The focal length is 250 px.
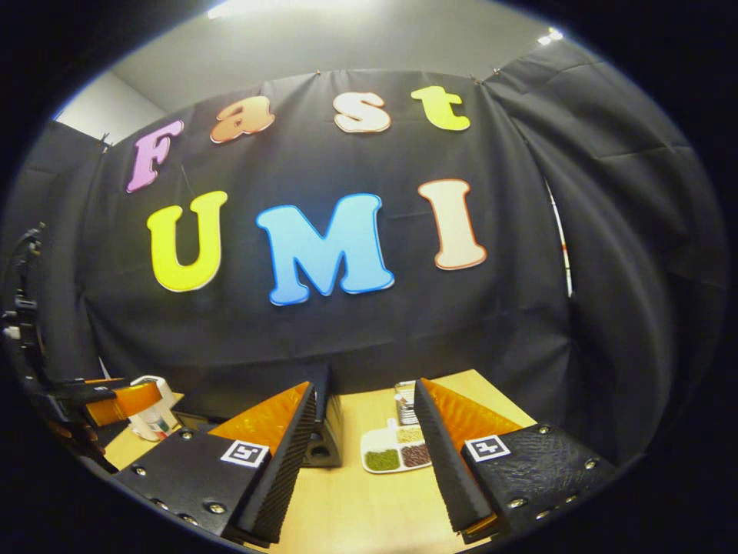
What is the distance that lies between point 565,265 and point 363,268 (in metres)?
0.664

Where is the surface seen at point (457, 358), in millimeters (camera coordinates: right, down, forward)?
(281, 286, 702)

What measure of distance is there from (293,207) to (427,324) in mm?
518

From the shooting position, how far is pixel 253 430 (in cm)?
7.7

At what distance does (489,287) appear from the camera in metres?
0.689

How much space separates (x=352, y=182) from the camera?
2.034 ft

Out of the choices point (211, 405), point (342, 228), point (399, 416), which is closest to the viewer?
point (211, 405)

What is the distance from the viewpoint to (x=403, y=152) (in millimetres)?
629

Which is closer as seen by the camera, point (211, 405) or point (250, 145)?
point (211, 405)

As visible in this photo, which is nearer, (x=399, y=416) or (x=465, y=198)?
(x=399, y=416)

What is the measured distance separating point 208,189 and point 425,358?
2.826 feet

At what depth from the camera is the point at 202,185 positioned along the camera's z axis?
1.850 feet

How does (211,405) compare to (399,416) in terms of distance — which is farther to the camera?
(399,416)

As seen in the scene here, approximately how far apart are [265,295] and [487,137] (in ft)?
2.994

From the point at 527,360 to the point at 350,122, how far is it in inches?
40.41

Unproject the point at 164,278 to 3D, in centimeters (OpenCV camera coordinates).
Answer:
(-63.3, 0.2, 57.1)

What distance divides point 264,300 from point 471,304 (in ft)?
1.938

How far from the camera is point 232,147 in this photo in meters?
0.565

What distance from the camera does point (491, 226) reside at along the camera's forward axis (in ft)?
2.212

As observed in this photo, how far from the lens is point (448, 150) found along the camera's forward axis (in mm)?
642

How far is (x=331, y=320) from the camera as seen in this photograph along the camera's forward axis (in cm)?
64.4

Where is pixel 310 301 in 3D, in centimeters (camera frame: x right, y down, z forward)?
(-15.2, 7.2, 63.3)

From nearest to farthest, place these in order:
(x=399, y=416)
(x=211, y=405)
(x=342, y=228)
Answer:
(x=211, y=405) → (x=399, y=416) → (x=342, y=228)
